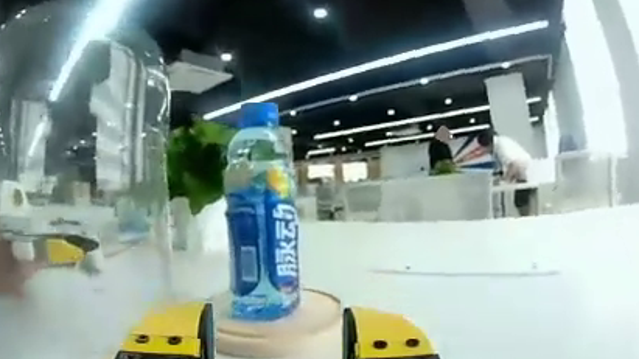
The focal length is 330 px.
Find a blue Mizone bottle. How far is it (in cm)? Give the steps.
Position in the image: (260, 190)
Edge pixels: (227, 213), (296, 209)
Span in the image = √((296 - 227)² + (213 - 209)²) = 69 px
True span ≈ 6.3 cm
Distance from the camera = focal length · true span / span in the image = 330 · 6.3 / 69 = 30.1 cm
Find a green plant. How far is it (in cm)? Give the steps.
Position in the image: (195, 148)
Edge pixels: (189, 203), (203, 122)
Span in the image = √((203 - 189)² + (203 - 122)²) = 82 px
True span ≈ 18.2 cm
Distance from the camera = focal length · true span / span in the image = 330 · 18.2 / 82 = 73.2 cm
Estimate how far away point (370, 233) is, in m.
0.897
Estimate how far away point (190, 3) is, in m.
2.979
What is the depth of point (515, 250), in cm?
44.9
